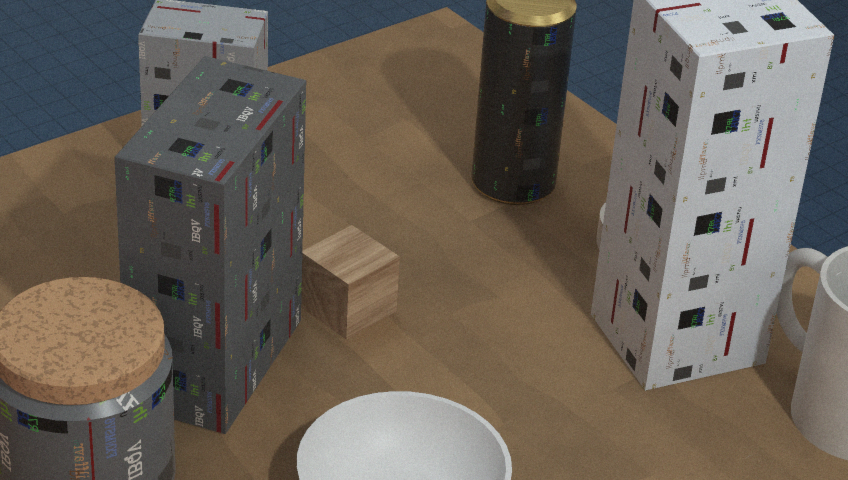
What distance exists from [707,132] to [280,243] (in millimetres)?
231

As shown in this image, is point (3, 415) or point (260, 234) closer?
point (3, 415)

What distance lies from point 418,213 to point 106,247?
7.47 inches

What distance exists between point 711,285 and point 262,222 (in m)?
0.24

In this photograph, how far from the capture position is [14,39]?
249.1 cm

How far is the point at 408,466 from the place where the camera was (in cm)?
99.6

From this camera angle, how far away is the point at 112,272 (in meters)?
1.12

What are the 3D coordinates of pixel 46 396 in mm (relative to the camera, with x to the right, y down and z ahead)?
(-174, 72, 895)

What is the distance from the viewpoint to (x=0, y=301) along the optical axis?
109.2 centimetres

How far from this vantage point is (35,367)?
896 mm

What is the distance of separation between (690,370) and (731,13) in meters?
0.21

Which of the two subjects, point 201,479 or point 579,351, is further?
point 579,351

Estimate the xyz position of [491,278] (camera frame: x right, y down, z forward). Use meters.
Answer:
(0.040, 0.023, 1.135)

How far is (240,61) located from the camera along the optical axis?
3.768ft

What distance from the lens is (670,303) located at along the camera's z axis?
102.7cm

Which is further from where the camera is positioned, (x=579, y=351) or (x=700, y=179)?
(x=579, y=351)

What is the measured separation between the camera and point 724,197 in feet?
3.27
